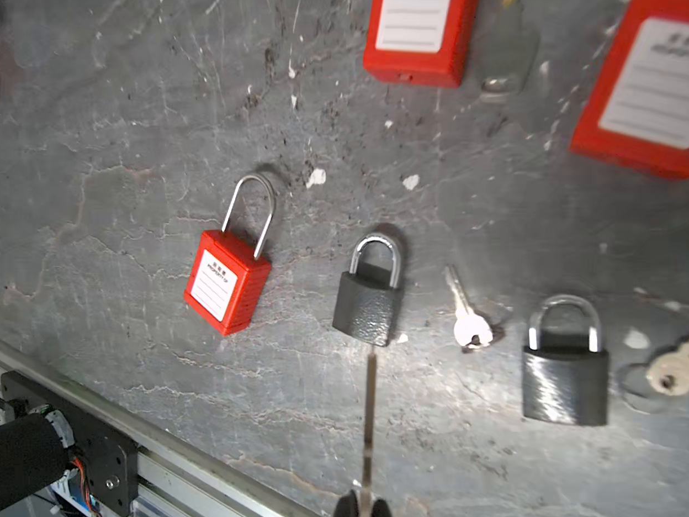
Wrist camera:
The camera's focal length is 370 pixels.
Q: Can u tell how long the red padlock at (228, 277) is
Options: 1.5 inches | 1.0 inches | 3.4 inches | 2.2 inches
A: 3.4 inches
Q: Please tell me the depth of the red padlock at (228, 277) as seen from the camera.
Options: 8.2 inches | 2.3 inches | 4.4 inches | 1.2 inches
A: 8.2 inches
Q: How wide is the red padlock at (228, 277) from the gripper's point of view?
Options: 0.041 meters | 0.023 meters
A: 0.041 meters
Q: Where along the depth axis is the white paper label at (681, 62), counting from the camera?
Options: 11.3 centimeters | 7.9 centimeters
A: 11.3 centimeters
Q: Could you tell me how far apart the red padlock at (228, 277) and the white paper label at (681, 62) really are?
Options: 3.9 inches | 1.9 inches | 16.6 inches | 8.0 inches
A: 8.0 inches
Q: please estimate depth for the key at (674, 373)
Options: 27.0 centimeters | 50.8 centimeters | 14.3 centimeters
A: 14.3 centimeters
